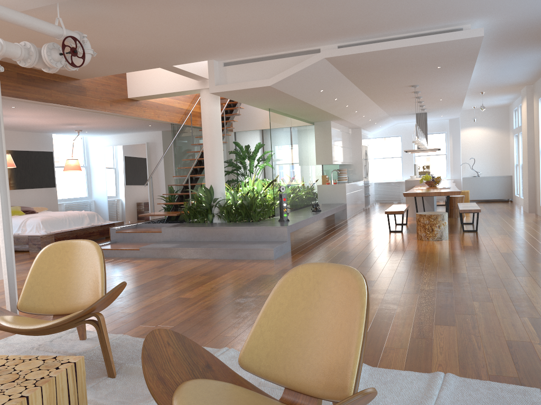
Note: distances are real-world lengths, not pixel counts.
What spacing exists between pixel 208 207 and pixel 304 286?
5.79m

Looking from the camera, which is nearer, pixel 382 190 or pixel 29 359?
pixel 29 359

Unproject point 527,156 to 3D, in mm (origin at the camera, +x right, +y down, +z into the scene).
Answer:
(5459, -971, 9951)

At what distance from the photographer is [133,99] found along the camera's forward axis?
327 inches

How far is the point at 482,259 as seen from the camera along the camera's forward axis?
546 cm

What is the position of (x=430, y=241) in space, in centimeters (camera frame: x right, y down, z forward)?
(237, 58, 694)

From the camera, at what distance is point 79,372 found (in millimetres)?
1618

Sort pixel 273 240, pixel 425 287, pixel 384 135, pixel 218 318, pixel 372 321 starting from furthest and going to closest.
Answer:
pixel 384 135, pixel 273 240, pixel 425 287, pixel 218 318, pixel 372 321

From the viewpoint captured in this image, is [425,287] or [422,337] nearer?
[422,337]

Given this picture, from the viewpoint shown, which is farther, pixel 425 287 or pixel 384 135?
pixel 384 135

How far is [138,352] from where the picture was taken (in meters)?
3.07

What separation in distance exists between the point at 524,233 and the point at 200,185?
5742 millimetres

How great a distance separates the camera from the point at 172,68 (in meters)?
6.72

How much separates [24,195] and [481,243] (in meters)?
9.25

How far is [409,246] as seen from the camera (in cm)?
663

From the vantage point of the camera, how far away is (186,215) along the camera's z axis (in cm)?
790

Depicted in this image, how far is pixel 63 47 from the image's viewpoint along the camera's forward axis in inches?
153

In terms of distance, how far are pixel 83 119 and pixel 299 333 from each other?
26.9 ft

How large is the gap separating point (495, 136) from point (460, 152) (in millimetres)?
1013

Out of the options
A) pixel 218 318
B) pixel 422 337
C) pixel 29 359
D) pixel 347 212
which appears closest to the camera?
pixel 29 359

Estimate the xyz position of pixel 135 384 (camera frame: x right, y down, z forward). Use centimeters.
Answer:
(-74, 101, 258)

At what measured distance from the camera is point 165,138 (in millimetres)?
11866

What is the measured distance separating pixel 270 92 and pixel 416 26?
2129mm
